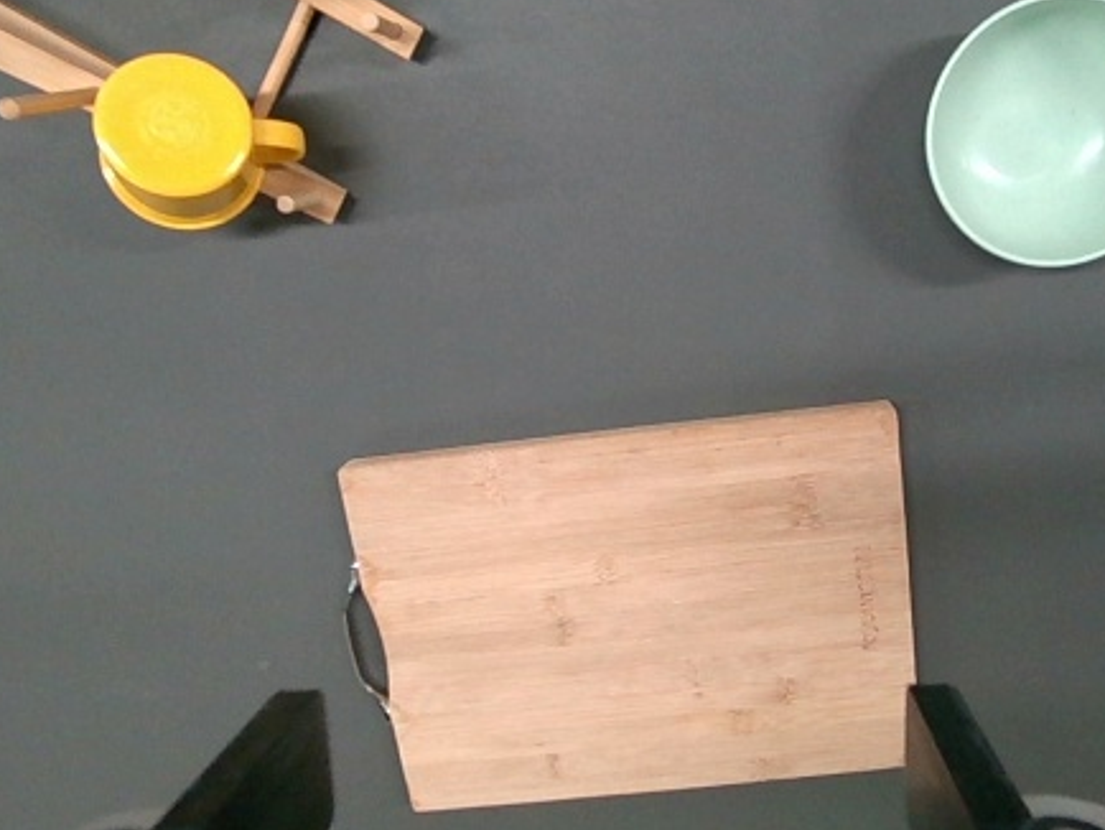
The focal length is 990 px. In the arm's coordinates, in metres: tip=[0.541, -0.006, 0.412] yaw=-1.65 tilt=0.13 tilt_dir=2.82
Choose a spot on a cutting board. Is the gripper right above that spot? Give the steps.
Cutting board: at (655, 607)
Going straight down, the gripper lands at: (685, 333)
Offset right in the picture ≈ -0.021 m
Offset up in the picture ≈ -0.166 m
Picture right, in the arm's axes = (cos(yaw), sin(yaw)) = (cos(-1.65), sin(-1.65)) = (-0.079, -0.997)
Picture up, in the arm's axes = (-sin(yaw), cos(yaw)) = (0.997, -0.079)
Move = offset right * picture right + offset up * picture up = -0.021 * (-0.079, -0.997) + (-0.166) * (0.997, -0.079) = (-0.164, 0.034) m
New position = tip + move = (0.541, -0.006) + (-0.164, 0.034) = (0.377, 0.028) m
Distance to move = sqrt((-0.164)^2 + 0.034^2) = 0.167 m
Lined up (within 0.02 m)? 0.167 >= 0.02, so no
